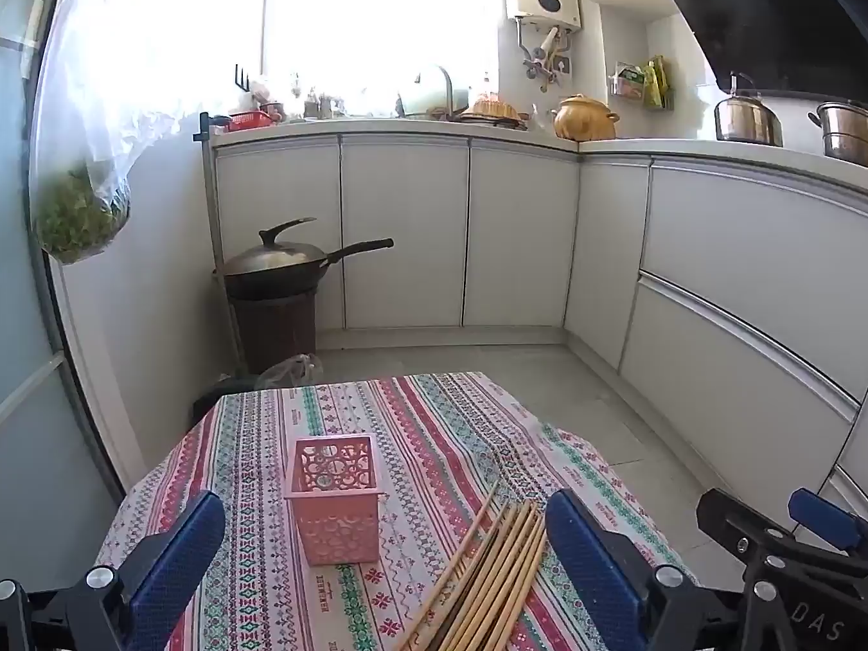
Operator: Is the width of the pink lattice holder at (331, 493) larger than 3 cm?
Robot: yes
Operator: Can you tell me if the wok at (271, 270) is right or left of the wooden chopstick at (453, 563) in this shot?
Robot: left
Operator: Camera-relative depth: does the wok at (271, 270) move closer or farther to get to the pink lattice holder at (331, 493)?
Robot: closer
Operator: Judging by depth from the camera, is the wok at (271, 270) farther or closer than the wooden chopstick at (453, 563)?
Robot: farther
